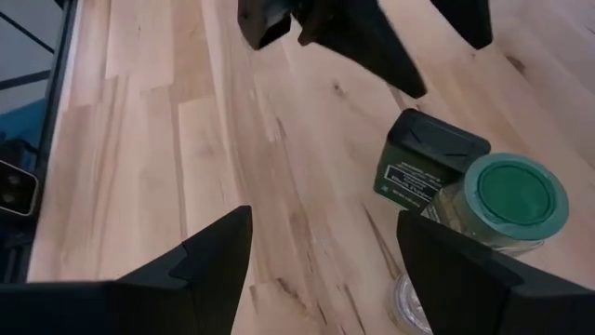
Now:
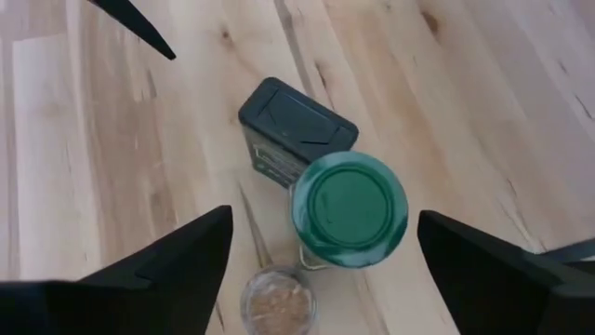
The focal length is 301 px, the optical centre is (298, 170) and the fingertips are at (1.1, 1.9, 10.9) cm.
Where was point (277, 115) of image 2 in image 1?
[420, 136]
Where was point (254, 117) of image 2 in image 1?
[402, 138]
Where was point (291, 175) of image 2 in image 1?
[419, 191]
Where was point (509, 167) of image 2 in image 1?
out of view
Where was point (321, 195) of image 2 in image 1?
[487, 186]
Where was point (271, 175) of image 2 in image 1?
[394, 196]
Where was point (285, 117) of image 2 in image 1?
[428, 137]
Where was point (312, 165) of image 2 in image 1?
[474, 164]
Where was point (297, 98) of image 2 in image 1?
[435, 122]
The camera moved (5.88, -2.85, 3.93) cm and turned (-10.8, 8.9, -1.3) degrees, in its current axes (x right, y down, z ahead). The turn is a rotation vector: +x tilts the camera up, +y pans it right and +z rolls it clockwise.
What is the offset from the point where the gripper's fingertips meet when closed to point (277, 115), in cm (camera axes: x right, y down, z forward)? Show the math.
In image 1: (420, 136)
Lens distortion: small
Corrected for the turn = (420, 136) rotated by (10.8, -8.9, 1.3) degrees = (373, 82)
Disparity in x = 373 - 277 = 96 px
Pixels from centre = 373 - 298 = 75 px
Depth = (focal length × move right - pixels from centre × move ahead) / disparity = (301 × 5.88 - 75 × 3.93) / 96 = (1769.88 - 294.75) / 96 = 1475.13 / 96 = 15.4 cm
Right of the camera = (x - centre x) × depth / focal length = (277 - 298) × 15.4 / 301 = -1.1 cm
Down from the camera = (y - centre y) × depth / focal length = (115 - 170) × 15.4 / 301 = -2.8 cm
From the fingertips = (right, down, depth) - fingertips = (-1.1, -2.8, 15.4) - (1.1, 1.9, 10.9) = (-2.2, -4.7, 4.5) cm
Is that point where the fingertips would close? no
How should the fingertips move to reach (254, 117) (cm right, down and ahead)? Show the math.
In image 1: (402, 138)
Lens distortion: small
Corrected for the turn = (402, 138) rotated by (10.8, -8.9, 1.3) degrees = (356, 83)
Disparity in x = 356 - 254 = 102 px
Pixels from centre = 356 - 298 = 58 px
Depth = (focal length × move right - pixels from centre × move ahead) / disparity = (301 × 5.88 - 58 × 3.93) / 102 = (1769.88 - 227.94) / 102 = 1541.94 / 102 = 15.1 cm
Right of the camera = (x - centre x) × depth / focal length = (254 - 298) × 15.1 / 301 = -2.2 cm
Down from the camera = (y - centre y) × depth / focal length = (117 - 170) × 15.1 / 301 = -2.7 cm
From the fingertips = (right, down, depth) - fingertips = (-2.2, -2.7, 15.1) - (1.1, 1.9, 10.9) = (-3.3, -4.6, 4.2) cm
Is that point where the fingertips would close? no
